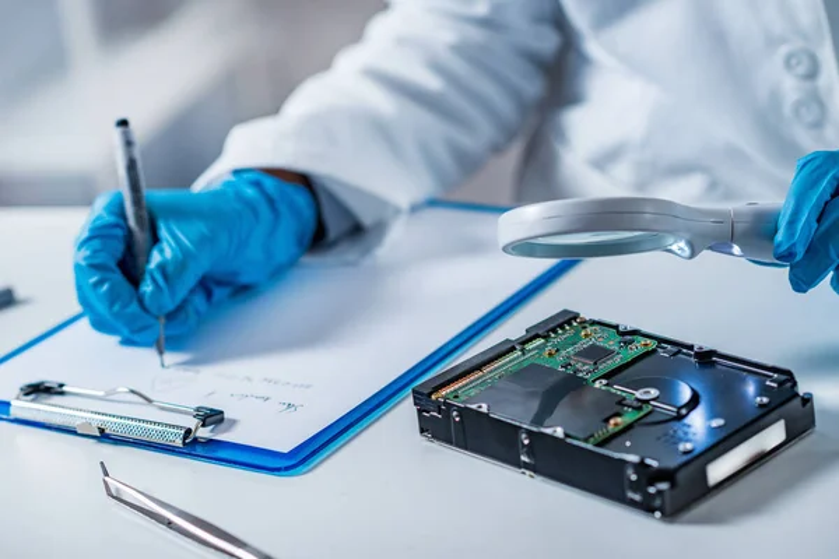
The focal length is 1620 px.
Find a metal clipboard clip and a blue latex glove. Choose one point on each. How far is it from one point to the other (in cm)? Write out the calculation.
Metal clipboard clip: at (108, 419), depth ≈ 76.3 cm
Blue latex glove: at (189, 252), depth ≈ 88.4 cm
Offset in the image plane ≈ 8.4 cm
Depth offset = 88.4 - 76.3 = 12.1 cm
Distance = sqrt(offset in the image plane^2 + depth offset^2) = sqrt(8.4^2 + 12.1^2) = 14.7 cm
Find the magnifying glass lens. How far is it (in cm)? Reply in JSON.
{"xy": [593, 243], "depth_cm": 72.4}
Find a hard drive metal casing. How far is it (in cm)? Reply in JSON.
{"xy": [650, 445], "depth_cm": 65.6}
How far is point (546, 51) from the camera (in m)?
1.118
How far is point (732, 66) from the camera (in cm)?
96.9
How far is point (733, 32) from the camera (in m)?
0.963
